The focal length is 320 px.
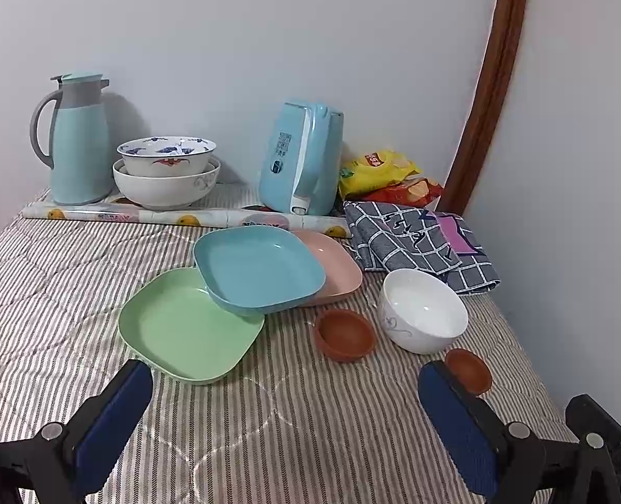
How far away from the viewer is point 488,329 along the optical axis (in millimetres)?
451

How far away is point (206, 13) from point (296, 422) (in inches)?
26.35

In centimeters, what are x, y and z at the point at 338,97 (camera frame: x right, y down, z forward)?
(6.2, -32.5, 61.4)

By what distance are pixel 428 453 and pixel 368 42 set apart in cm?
70.4

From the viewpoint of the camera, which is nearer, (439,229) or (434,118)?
(439,229)

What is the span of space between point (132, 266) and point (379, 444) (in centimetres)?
37.4

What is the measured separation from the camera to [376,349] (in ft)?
1.206

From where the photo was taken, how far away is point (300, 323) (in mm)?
374

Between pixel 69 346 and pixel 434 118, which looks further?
pixel 434 118

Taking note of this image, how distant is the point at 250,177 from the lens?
2.205 feet

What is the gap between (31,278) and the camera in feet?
1.023

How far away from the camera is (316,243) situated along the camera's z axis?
49.3 centimetres

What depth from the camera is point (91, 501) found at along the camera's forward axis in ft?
0.485

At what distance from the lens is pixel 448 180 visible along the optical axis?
0.775 meters

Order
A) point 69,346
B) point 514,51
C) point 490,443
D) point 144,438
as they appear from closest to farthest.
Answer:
point 490,443 < point 144,438 < point 69,346 < point 514,51

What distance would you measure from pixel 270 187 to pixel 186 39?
0.347 meters

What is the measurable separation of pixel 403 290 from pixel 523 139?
490mm

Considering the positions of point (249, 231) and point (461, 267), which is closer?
point (249, 231)

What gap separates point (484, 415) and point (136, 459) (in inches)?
10.37

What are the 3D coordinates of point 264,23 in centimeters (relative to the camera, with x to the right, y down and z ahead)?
(-7.9, -44.4, 49.4)

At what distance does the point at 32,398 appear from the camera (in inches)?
7.65

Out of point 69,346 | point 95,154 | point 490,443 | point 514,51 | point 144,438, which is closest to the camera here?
point 490,443

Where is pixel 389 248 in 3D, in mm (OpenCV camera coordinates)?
(118, -6, 463)
